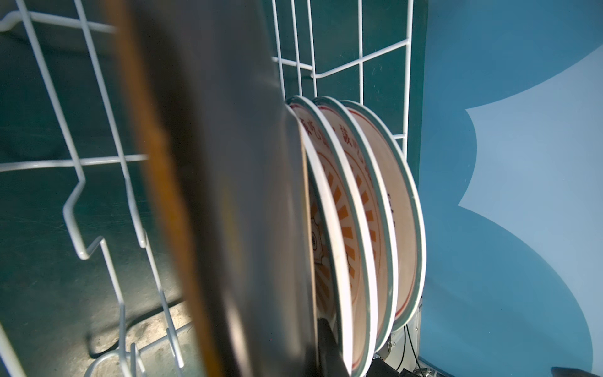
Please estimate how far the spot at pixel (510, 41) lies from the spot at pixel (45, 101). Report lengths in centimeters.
Roughly 68.2 cm.
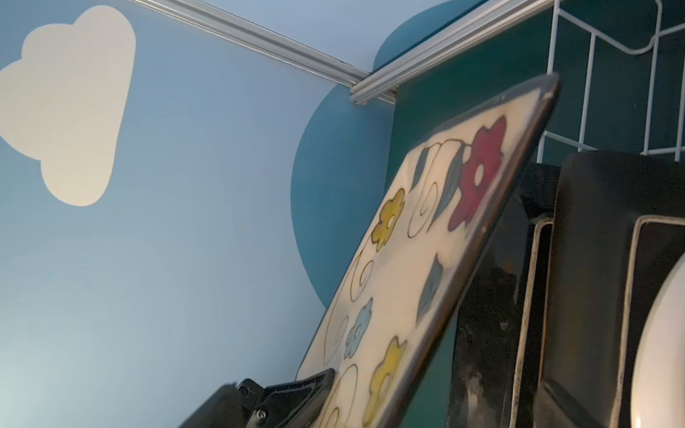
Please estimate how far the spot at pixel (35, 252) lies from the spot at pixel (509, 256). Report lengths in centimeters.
Roughly 70.3 cm.
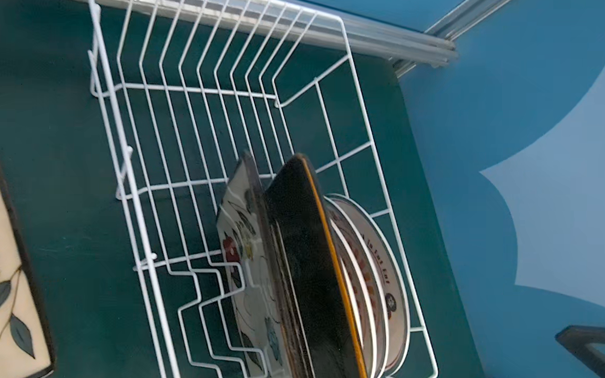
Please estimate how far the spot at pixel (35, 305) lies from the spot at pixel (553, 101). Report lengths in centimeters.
Roughly 81.7 cm.
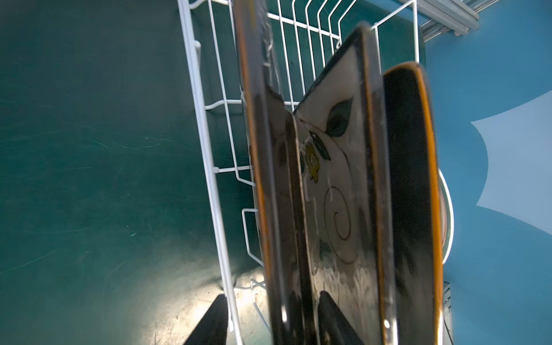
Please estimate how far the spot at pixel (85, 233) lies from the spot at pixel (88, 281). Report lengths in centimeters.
Roughly 4.4 cm.
